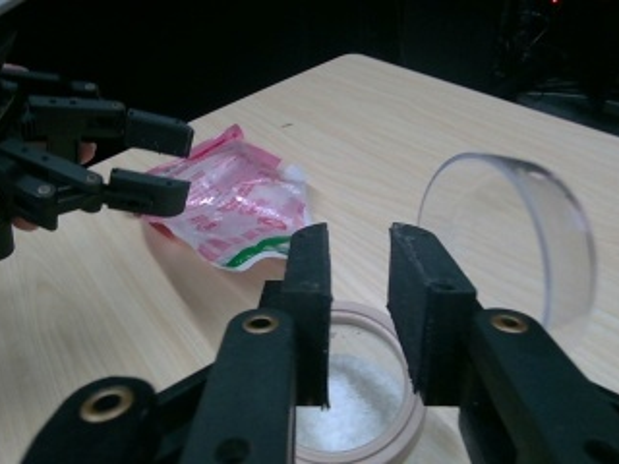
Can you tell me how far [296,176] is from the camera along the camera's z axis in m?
0.413

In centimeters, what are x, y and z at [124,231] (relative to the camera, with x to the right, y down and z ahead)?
(-17.7, -0.1, 40.7)

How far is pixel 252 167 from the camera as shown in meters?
0.403

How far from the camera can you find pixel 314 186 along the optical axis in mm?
426

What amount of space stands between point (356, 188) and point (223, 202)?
0.429 feet

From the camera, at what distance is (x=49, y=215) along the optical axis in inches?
7.91

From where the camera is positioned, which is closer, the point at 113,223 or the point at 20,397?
the point at 20,397

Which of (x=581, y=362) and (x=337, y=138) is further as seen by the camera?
(x=337, y=138)

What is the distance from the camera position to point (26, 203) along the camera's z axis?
20.0cm

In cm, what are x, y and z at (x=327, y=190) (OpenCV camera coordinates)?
(1.9, -4.2, 41.8)

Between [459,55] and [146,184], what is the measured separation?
155.1 cm

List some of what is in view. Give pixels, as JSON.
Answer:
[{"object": "glass jar", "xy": [358, 312]}]

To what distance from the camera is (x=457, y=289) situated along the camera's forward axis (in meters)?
0.074

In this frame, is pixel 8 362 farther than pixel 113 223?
No

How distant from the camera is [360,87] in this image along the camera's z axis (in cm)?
57.6

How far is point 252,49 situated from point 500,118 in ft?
2.818

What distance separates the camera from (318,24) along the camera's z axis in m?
1.341
